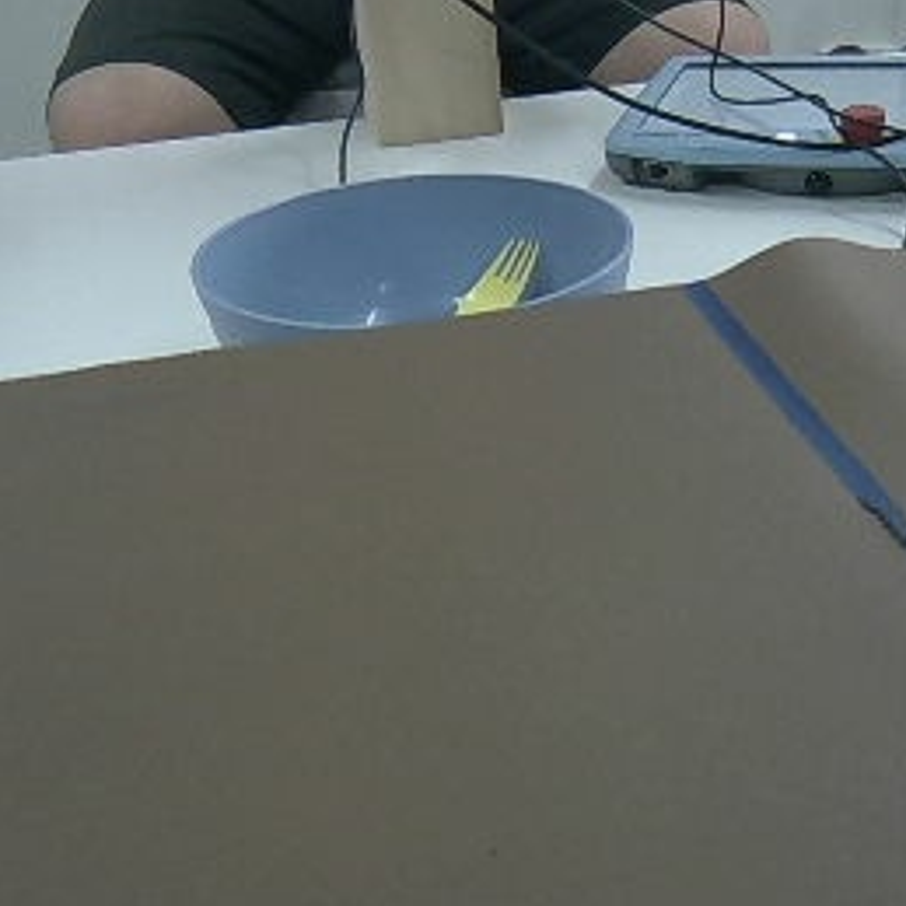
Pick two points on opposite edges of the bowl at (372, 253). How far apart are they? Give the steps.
Physical span ≈ 19.8 cm
Edge pixels: (193, 280), (626, 218)
Span in pixels = √((626 − 193)² + (280 − 218)²) = 437 px
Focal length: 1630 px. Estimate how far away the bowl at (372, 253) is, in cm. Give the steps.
Depth = focal length × physical span / span in pixels = 1630 × 19.8 / 437 = 73.9 cm
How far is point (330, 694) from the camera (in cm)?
42.8
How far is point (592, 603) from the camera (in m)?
0.459
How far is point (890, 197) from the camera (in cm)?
103.5
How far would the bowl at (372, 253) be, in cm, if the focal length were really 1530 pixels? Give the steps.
Depth = focal length × physical span / span in pixels = 1530 × 19.8 / 437 = 69.3 cm
